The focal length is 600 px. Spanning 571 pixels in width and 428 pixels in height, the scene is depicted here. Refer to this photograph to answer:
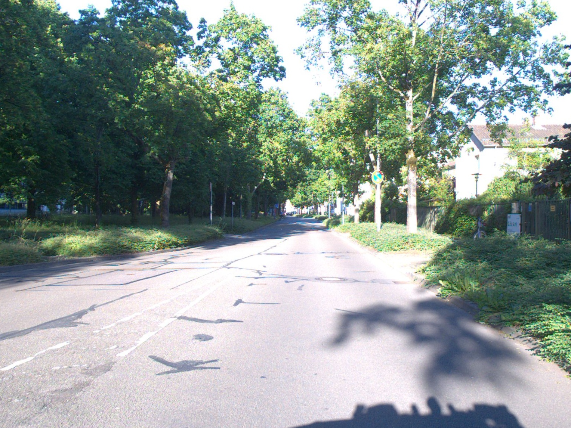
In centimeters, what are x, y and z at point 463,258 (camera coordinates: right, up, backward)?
(383, -91, -1280)

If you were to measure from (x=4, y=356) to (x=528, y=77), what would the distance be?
2098 centimetres

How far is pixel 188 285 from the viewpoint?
40.8ft

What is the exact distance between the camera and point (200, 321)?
8.52m

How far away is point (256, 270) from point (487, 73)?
15.5m

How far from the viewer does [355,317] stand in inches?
352

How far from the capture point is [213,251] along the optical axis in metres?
24.4

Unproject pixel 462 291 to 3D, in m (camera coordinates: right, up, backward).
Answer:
(3.25, -1.35, -10.91)

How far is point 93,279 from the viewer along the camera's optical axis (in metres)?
14.3

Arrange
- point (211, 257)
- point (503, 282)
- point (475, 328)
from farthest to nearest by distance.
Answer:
point (211, 257), point (503, 282), point (475, 328)

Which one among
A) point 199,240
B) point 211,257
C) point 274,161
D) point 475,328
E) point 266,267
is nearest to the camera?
point 475,328

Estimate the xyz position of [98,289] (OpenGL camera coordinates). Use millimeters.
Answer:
(-3688, -1424, -12134)

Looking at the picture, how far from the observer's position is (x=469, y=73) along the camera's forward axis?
22895 millimetres

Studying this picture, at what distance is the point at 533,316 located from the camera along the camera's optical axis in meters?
7.49

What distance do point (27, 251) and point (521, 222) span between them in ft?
56.4

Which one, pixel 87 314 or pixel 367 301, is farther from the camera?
pixel 367 301

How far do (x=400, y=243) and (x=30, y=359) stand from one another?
17643mm

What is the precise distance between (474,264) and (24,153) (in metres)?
25.6

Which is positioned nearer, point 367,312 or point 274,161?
point 367,312

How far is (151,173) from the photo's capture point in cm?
4567

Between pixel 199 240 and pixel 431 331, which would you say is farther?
pixel 199 240

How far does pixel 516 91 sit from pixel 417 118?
3.99 metres

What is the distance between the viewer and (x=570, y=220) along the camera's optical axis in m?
18.4
